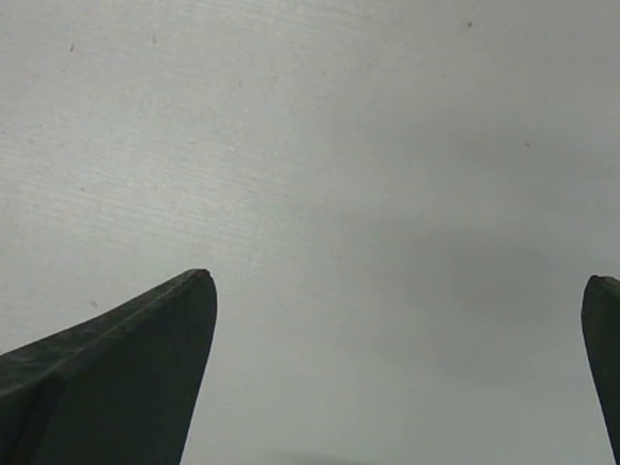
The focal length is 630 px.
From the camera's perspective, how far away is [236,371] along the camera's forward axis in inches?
14.16

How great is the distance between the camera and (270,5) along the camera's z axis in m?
0.304

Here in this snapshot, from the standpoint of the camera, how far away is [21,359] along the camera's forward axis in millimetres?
98

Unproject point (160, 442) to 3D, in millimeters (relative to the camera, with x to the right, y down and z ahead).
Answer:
(-26, 38, 121)

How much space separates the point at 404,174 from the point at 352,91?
0.164 ft

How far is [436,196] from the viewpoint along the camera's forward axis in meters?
0.325

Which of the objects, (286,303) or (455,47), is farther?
(286,303)

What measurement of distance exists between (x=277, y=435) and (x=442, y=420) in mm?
95

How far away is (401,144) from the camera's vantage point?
12.55 inches

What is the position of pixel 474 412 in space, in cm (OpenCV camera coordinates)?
(9.6, 10.5, 35.9)

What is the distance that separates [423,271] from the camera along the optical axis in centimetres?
33.7

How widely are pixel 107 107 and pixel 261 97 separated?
0.245 feet

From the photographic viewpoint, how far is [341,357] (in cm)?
35.4

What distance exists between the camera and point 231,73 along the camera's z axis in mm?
315

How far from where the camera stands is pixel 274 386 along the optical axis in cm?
36.1

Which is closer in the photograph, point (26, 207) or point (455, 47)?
point (455, 47)

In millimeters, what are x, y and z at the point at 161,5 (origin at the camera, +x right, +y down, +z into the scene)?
(-69, -108, 308)

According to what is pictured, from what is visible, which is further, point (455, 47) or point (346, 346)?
point (346, 346)

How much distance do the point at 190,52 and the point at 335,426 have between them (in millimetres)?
217

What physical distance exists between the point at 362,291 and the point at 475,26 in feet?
0.493

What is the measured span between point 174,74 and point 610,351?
254 millimetres
